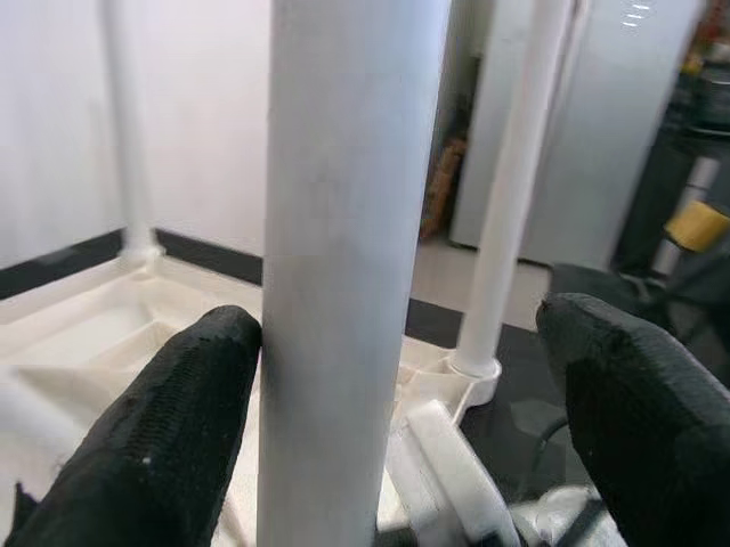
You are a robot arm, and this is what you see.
Locate a leg with one point. If it isn't there, say 'skip'. Answer: x=341, y=261
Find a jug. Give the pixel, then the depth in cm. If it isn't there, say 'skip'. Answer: skip
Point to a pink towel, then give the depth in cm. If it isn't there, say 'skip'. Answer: skip
